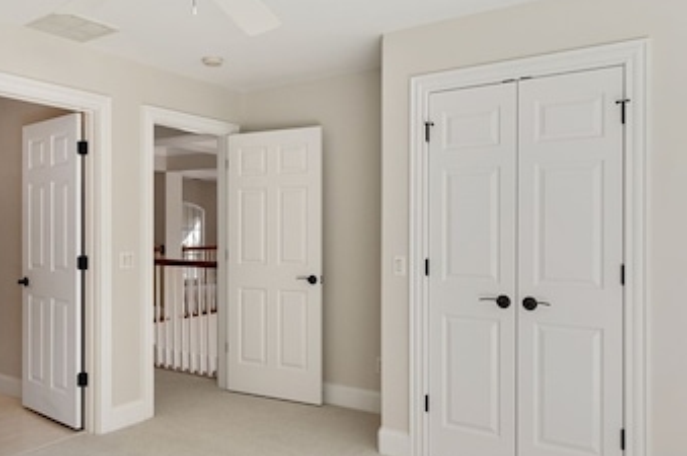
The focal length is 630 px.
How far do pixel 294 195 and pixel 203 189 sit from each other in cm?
899

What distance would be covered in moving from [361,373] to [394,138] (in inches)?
73.1

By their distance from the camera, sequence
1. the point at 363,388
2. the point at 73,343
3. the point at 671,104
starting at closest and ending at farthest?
1. the point at 671,104
2. the point at 73,343
3. the point at 363,388

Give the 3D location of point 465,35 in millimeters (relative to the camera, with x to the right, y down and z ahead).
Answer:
(629, -1023, 3510)

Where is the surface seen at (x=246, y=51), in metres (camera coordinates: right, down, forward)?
(-0.64, -1.13, 4.03)

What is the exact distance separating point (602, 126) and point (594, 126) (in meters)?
0.03

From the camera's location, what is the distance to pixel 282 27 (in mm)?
3585

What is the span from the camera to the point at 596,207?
3177mm

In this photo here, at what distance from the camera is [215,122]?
485 centimetres

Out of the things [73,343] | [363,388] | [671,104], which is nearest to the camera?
[671,104]

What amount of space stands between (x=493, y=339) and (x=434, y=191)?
85 centimetres

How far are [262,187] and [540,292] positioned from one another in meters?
2.32

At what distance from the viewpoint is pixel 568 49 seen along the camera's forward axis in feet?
10.7

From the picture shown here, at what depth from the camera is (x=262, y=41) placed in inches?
151

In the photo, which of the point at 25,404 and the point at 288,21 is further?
the point at 25,404

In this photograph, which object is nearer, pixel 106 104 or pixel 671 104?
pixel 671 104

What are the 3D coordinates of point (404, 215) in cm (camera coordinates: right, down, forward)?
(33, -7, 368)

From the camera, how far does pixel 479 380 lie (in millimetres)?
3453

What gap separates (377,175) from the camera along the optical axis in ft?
15.1

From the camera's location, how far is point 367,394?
15.2 feet

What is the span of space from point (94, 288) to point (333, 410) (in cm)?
192

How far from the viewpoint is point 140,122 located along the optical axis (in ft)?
13.7

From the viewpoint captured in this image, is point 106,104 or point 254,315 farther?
point 254,315
